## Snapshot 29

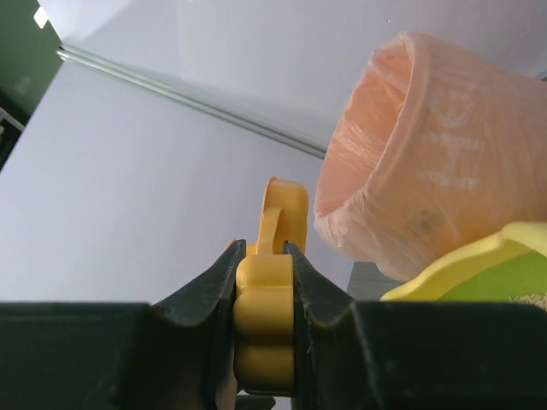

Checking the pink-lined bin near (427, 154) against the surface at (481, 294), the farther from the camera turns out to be the surface at (481, 294).
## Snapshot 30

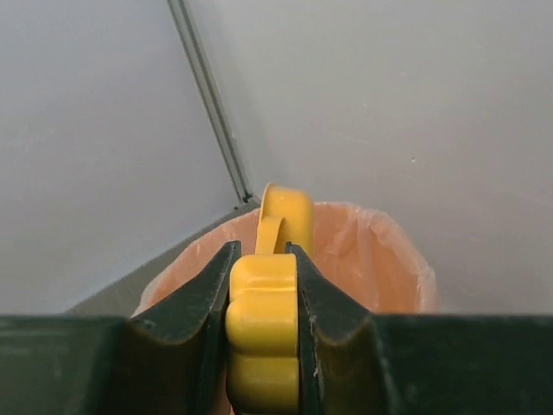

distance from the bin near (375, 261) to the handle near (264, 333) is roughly twelve inches
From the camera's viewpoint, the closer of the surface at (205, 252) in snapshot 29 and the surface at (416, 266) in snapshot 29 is the surface at (416, 266) in snapshot 29.
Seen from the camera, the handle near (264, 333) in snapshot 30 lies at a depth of four inches.
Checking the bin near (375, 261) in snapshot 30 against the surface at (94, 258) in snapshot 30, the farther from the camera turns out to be the surface at (94, 258) in snapshot 30.
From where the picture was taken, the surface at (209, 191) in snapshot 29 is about thirty-six inches away.
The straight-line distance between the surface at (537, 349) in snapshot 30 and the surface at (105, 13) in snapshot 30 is thirty-one inches.
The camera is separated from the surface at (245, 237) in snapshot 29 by thirty-six inches.
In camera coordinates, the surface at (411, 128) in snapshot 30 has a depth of seventeen inches.
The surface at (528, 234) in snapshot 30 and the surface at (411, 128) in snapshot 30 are six inches apart.
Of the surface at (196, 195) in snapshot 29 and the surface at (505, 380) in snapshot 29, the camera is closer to the surface at (505, 380) in snapshot 29.
